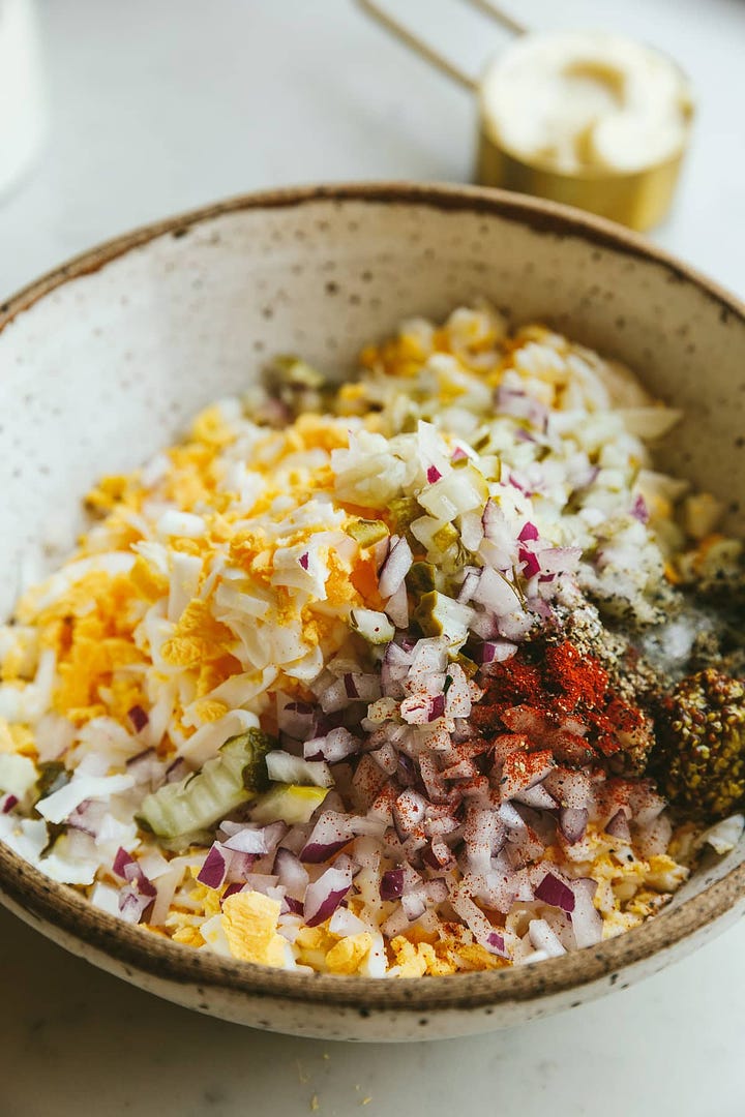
The physical length of the chopped dill pickle located at [209, 789] comes to roughly 3.1 cm.
Along its longest axis, the mayonnaise measures 5.9 cm.
Checking the mayonnaise against the chopped dill pickle located at [209, 789], the one with less depth is the chopped dill pickle.
